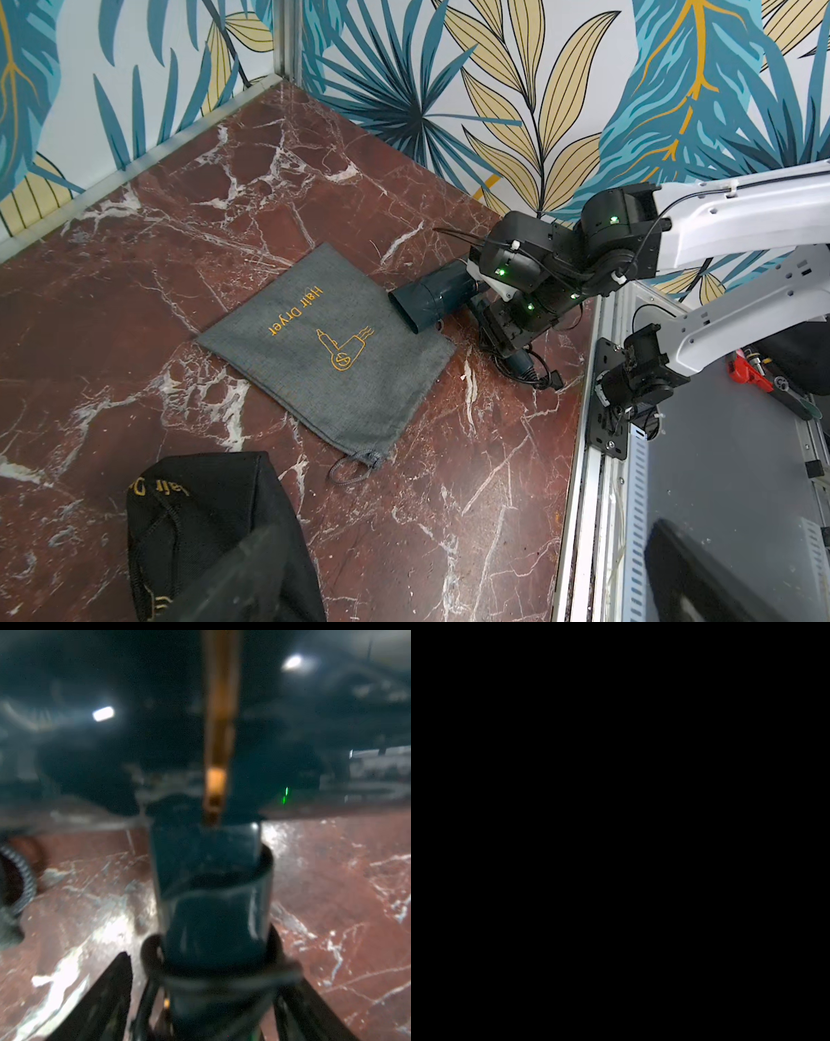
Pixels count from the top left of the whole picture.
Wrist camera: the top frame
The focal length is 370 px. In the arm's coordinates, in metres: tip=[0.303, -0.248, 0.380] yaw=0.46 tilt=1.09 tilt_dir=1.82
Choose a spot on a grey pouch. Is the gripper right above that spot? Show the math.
Grey pouch: at (331, 351)
Spot straight below the gripper: (330, 575)
Error right in the image ≈ -0.043 m
Error up in the image ≈ 0.231 m
Image right, in the arm's axes = (cos(yaw), sin(yaw)) = (cos(0.46), sin(0.46)) = (0.896, 0.444)
Image up, in the arm's axes = (-sin(yaw), cos(yaw)) = (-0.444, 0.896)
Move = error right × image right + error up × image up = -0.043 × (0.896, 0.444) + 0.231 × (-0.444, 0.896) = (-0.141, 0.188) m
New position = tip + move = (0.303, -0.248) + (-0.141, 0.188) = (0.162, -0.060) m
Length of the move = √((-0.141)² + 0.188²) = 0.235 m
Lined up (within 0.02 m)? 0.235 ≥ 0.02, so no
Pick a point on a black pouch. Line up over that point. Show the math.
Black pouch: at (210, 522)
Spot straight below the gripper: (330, 575)
Error right in the image ≈ -0.105 m
Error up in the image ≈ 0.030 m
Image right, in the arm's axes = (cos(yaw), sin(yaw)) = (cos(0.46), sin(0.46)) = (0.896, 0.444)
Image up, in the arm's axes = (-sin(yaw), cos(yaw)) = (-0.444, 0.896)
Move = error right × image right + error up × image up = -0.105 × (0.896, 0.444) + 0.030 × (-0.444, 0.896) = (-0.107, -0.020) m
New position = tip + move = (0.303, -0.248) + (-0.107, -0.020) = (0.196, -0.268) m
Length of the move = √((-0.107)² + (-0.020)²) = 0.109 m
Lined up to begin with (within 0.02 m)? 0.109 ≥ 0.02, so no
